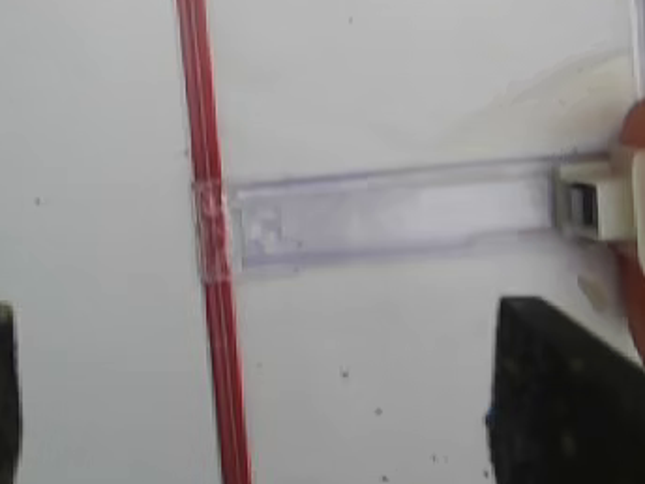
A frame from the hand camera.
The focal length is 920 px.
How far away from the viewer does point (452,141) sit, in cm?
34.3 cm
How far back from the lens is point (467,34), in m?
0.337 m
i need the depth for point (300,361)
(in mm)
357 mm
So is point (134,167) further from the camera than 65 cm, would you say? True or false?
false
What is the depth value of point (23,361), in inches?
14.0 in
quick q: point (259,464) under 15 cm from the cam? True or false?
false
